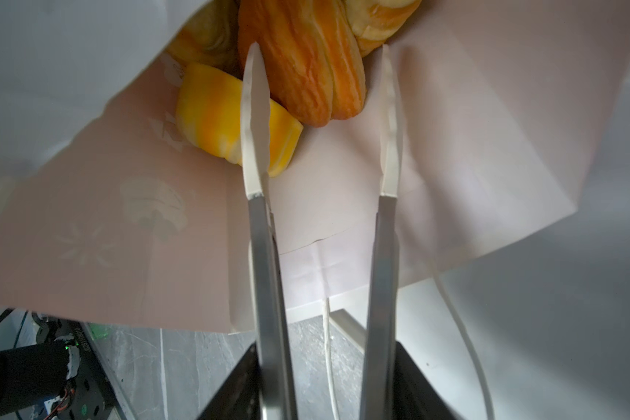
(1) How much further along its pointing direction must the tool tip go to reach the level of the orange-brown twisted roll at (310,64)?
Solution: 9.2 cm.
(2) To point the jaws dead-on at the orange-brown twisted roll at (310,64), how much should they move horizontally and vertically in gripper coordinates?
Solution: Left: 0.6 cm; up: 9.4 cm.
